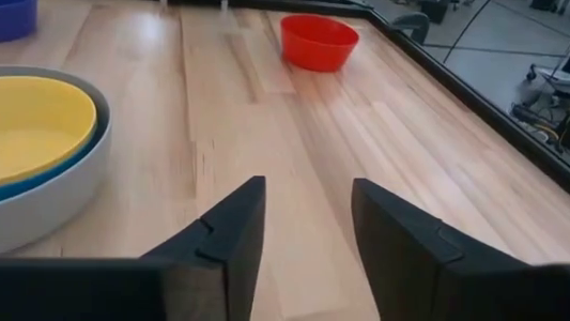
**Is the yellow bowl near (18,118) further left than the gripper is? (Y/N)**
Y.

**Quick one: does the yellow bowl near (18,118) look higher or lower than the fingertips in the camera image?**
Higher.

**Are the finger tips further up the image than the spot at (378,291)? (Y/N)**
Y.

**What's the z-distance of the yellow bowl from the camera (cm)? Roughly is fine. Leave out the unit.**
28

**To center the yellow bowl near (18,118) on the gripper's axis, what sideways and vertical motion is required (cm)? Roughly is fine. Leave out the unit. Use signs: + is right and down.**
-22, 3

